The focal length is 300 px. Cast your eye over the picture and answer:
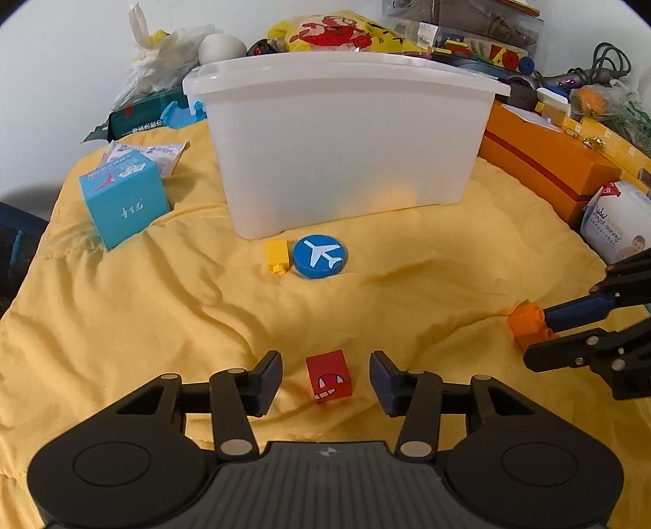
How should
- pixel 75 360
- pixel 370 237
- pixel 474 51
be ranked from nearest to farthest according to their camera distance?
pixel 75 360
pixel 370 237
pixel 474 51

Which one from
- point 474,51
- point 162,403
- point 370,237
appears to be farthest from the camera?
point 474,51

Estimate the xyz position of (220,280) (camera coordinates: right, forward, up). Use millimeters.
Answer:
(-77, 214, 7)

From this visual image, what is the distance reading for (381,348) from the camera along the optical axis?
17.9 cm

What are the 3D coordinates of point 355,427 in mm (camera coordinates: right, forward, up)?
(16, 146, -71)

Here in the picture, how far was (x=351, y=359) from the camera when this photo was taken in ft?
0.57

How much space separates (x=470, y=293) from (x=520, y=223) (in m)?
0.13

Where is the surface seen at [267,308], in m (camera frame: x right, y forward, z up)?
(-0.039, 0.200, -0.012)

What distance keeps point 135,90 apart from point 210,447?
1.988 ft

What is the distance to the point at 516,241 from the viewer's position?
9.43 inches

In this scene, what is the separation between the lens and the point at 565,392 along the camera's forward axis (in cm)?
14.6

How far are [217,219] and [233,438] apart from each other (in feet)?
0.77

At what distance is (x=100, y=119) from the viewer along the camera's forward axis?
0.48 meters

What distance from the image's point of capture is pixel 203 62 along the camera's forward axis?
0.43 metres

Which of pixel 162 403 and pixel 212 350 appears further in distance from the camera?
pixel 212 350

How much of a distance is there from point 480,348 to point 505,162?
319 millimetres

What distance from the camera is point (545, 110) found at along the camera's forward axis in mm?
322

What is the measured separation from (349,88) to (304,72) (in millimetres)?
36

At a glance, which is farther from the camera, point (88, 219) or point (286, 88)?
point (88, 219)

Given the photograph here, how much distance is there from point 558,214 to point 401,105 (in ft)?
0.84

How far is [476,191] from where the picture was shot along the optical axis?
29.7 centimetres

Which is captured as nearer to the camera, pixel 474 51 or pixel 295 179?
pixel 295 179

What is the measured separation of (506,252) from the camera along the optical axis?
0.23m
